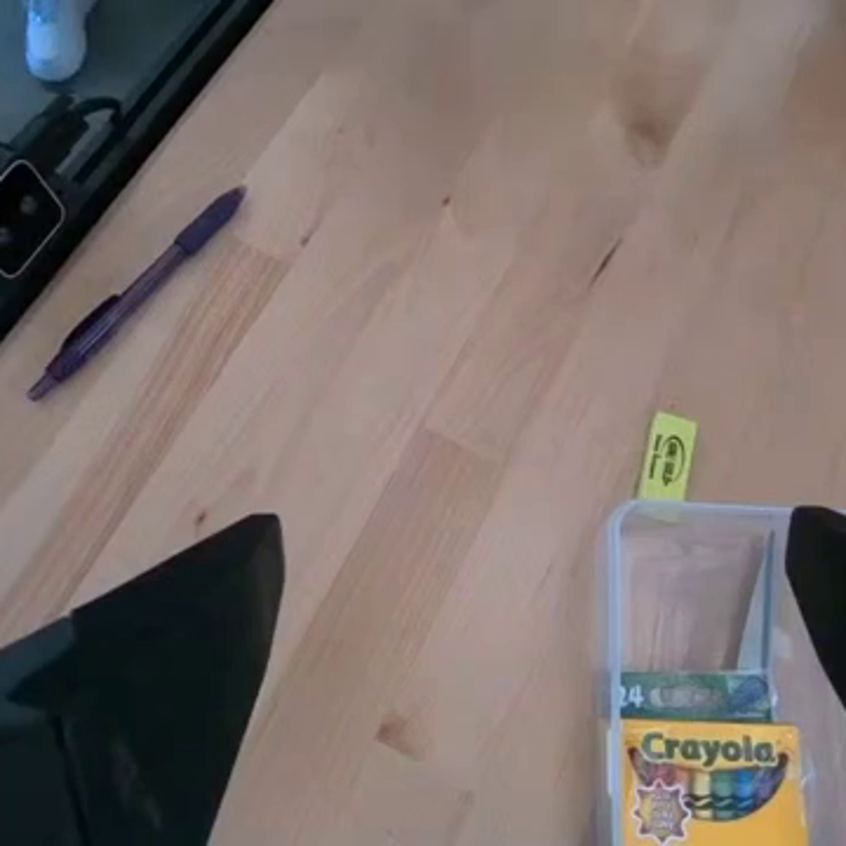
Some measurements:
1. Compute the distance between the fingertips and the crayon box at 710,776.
0.231 m
